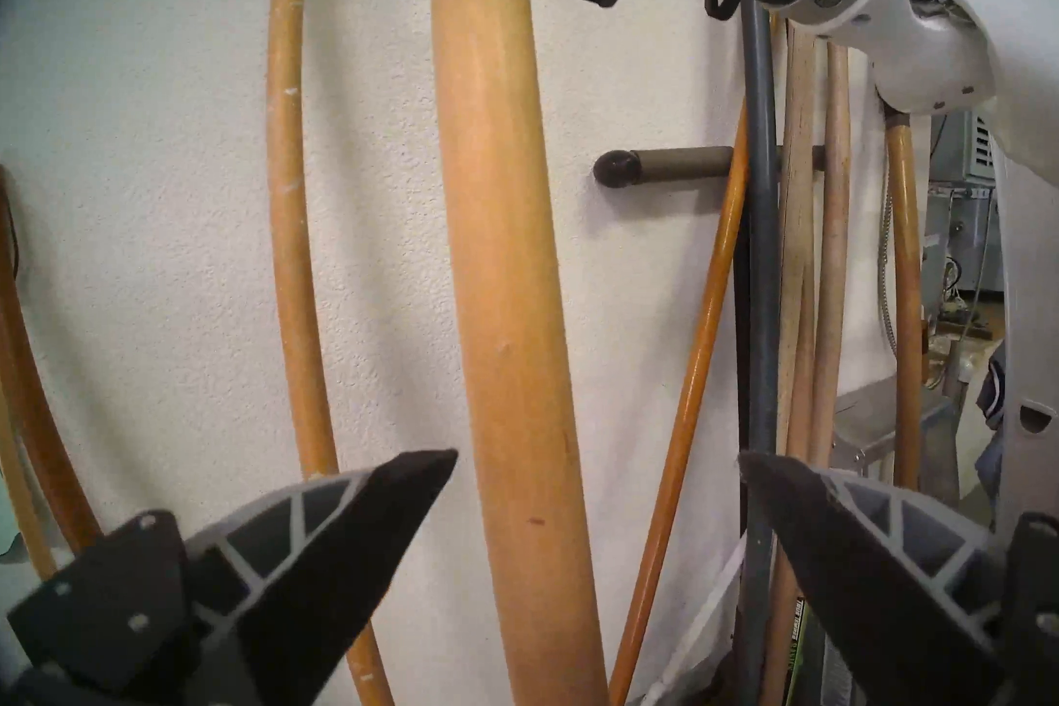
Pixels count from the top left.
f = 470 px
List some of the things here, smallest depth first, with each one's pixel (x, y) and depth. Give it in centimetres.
- brown wall bracket: [620, 168], 44.5 cm
- wooden pole: [798, 318], 52.0 cm
- wooden pole: [907, 246], 62.8 cm

